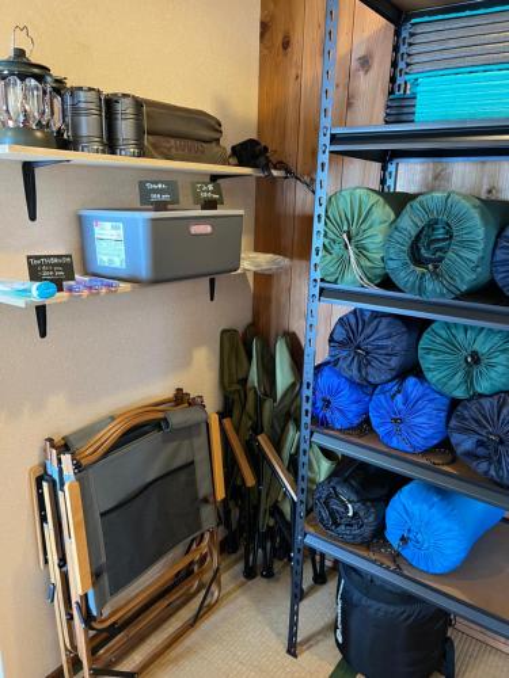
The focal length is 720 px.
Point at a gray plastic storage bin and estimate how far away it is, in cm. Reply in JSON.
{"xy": [160, 243], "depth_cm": 160.6}
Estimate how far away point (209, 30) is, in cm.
191.5
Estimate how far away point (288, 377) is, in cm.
213.2
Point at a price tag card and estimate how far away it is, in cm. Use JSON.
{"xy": [50, 269], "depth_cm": 154.0}
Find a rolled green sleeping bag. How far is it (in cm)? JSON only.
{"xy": [359, 235], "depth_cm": 155.7}
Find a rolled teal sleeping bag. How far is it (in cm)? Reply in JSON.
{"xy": [436, 525], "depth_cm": 158.0}
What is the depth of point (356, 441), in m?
1.68
